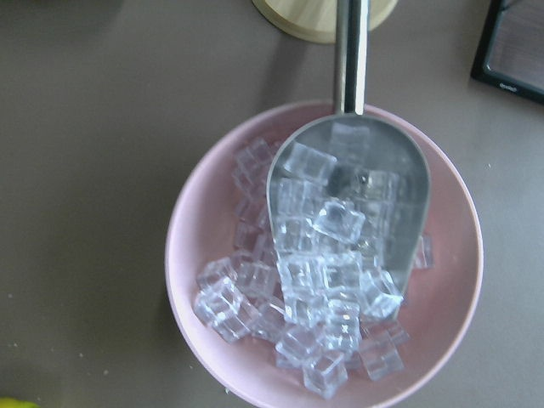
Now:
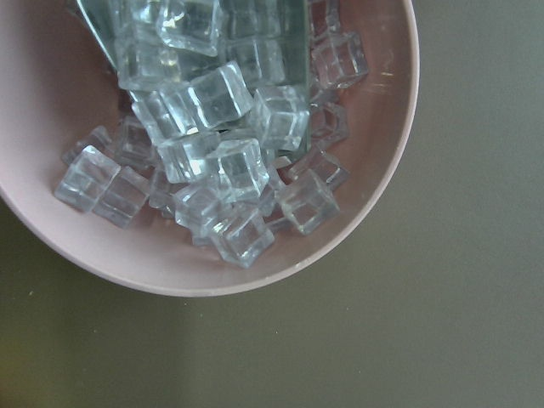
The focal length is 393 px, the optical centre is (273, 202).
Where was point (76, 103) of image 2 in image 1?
[211, 234]
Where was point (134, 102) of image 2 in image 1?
[278, 259]
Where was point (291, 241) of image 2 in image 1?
[360, 383]
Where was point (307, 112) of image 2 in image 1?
[399, 296]
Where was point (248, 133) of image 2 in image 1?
[353, 300]
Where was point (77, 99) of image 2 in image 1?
[212, 231]
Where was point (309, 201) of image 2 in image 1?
[381, 356]
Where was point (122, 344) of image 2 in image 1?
out of view
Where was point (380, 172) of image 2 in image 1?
[440, 348]
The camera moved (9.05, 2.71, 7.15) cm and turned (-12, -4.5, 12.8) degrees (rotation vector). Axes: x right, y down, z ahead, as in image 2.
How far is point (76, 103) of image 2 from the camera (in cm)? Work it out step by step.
In image 1: (211, 234)
Lens distortion: small
Without the rotation = (211, 234) rotated by (12, 4.5, -12.8) degrees = (241, 162)
Disparity in x = 241 - 76 = 165 px
Pixels from centre = 241 - 273 = -32 px
Depth = (focal length · move right - pixels from centre · move ahead) / disparity = (393 · 9.05 - (-32) · 7.15) / 165 = (3556.65 - (-228.8)) / 165 = 3785.45 / 165 = 22.9 cm
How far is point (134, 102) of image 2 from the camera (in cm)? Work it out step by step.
In image 1: (278, 259)
Lens distortion: small
Without the rotation = (278, 259) rotated by (12, 4.5, -12.8) degrees = (312, 171)
Disparity in x = 312 - 134 = 178 px
Pixels from centre = 312 - 273 = 39 px
Depth = (focal length · move right - pixels from centre · move ahead) / disparity = (393 · 9.05 - 39 · 7.15) / 178 = (3556.65 - 278.85) / 178 = 3277.8 / 178 = 18.4 cm
